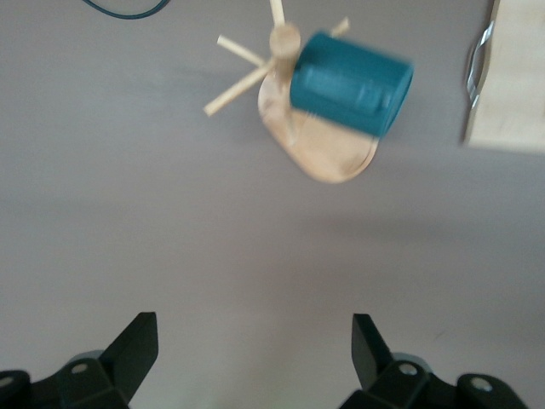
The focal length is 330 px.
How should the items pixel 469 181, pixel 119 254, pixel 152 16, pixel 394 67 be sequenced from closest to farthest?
pixel 394 67, pixel 152 16, pixel 469 181, pixel 119 254

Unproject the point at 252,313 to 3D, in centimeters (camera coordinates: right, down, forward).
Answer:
(-4.3, 19.9, 62.6)

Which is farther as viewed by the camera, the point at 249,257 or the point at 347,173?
the point at 249,257

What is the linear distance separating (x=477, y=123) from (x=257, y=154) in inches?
14.09

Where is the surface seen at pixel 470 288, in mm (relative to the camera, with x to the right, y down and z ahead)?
(361, 148, 605)

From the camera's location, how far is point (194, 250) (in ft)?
1.968

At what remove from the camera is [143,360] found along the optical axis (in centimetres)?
13.6

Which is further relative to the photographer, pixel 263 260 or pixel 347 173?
pixel 263 260

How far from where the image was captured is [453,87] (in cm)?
52.8

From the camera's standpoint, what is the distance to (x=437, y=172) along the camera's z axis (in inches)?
22.01

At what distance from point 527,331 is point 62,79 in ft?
3.099

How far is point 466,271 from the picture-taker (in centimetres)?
59.8

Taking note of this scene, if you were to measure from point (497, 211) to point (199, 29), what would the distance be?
587 mm

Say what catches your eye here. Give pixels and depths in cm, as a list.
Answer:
- tree (320, 150): 54.6 cm
- cup (349, 80): 27.9 cm

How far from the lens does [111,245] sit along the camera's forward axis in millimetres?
601

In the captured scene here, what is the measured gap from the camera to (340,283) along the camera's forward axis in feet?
1.994

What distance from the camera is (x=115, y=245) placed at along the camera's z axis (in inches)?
23.65

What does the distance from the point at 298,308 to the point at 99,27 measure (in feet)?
1.911
